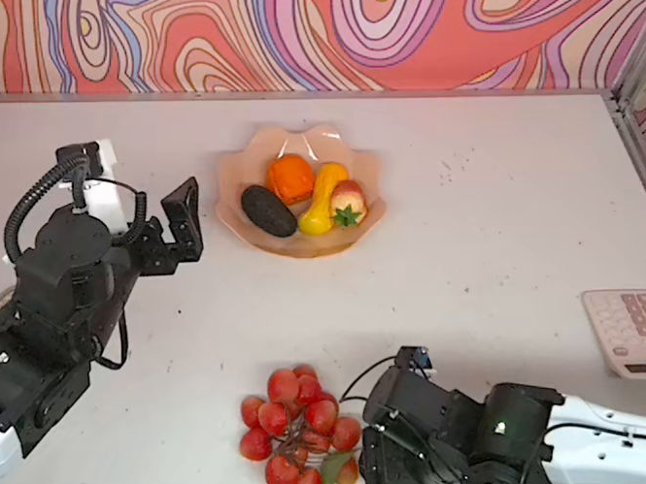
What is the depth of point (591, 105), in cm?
125.0
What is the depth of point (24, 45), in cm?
119.3
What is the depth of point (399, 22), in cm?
118.0
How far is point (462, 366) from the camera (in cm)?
91.9
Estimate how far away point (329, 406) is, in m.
0.83
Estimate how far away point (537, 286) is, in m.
1.01
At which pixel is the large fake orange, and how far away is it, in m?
(291, 176), 1.051 m
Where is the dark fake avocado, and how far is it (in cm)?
(273, 213), 103.0 cm
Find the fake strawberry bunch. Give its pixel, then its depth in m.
(304, 440), 0.828 m
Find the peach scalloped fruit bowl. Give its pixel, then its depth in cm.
(237, 170), 109.4 cm
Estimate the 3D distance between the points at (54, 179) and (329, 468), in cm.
51.4
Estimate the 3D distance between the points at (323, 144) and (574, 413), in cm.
62.2
